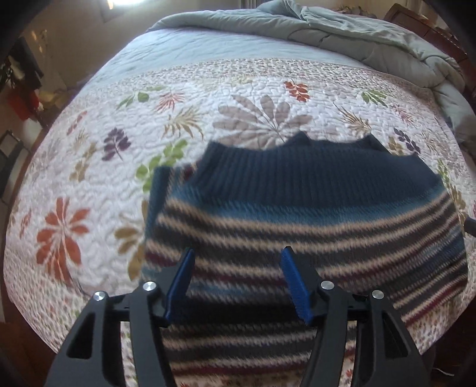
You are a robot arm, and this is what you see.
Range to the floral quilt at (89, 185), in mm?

235 mm

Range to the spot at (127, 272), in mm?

183 mm

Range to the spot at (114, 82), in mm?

443 mm

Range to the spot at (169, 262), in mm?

154 mm

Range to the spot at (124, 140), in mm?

281 mm

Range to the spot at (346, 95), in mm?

326 mm

